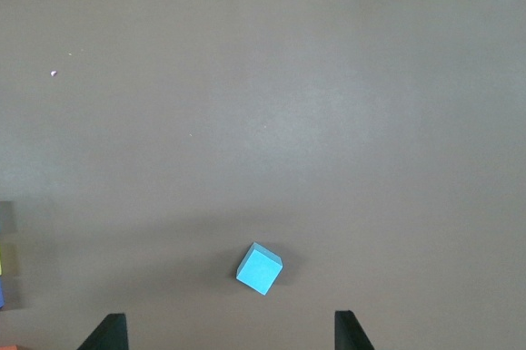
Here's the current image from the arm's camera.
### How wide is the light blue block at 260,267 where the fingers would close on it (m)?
0.066 metres

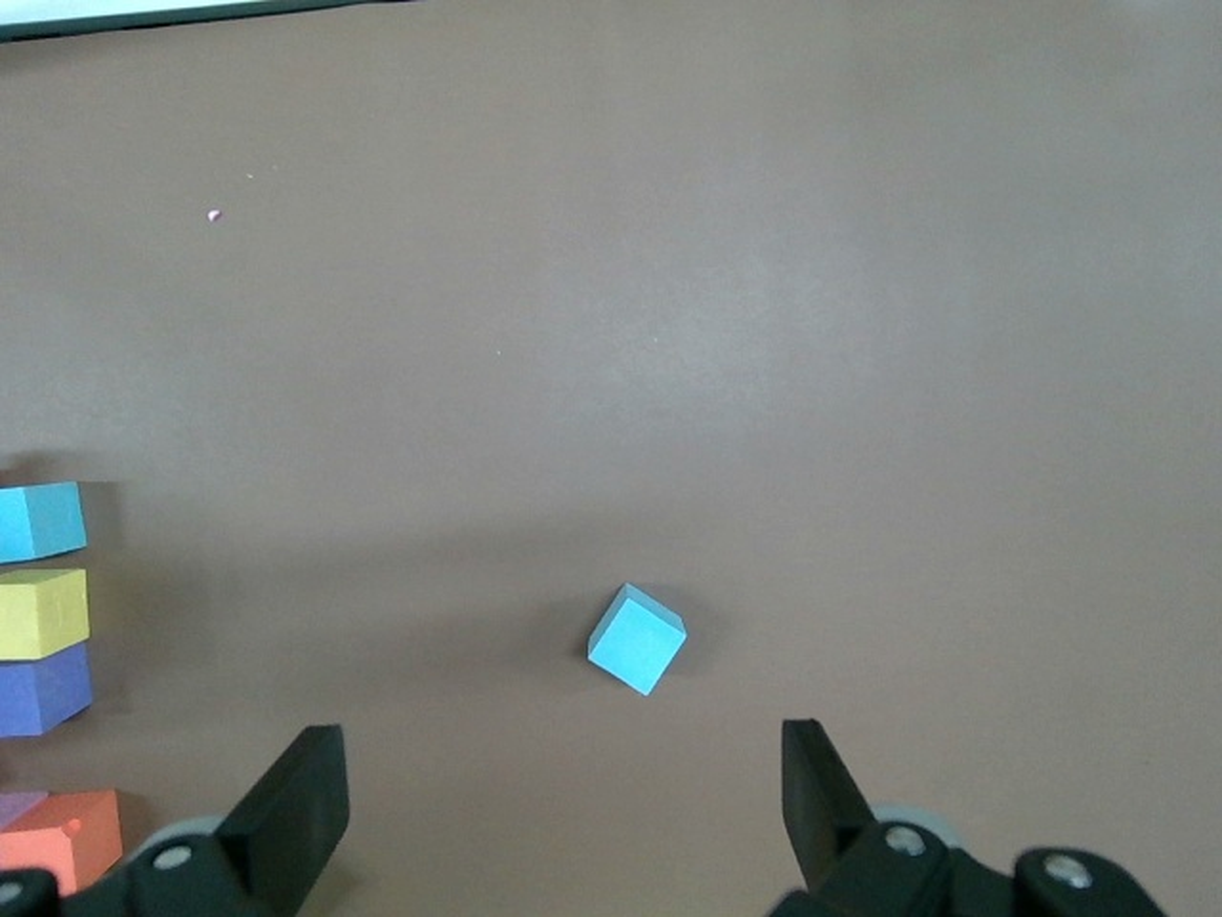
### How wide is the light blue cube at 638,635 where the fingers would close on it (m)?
0.065 metres

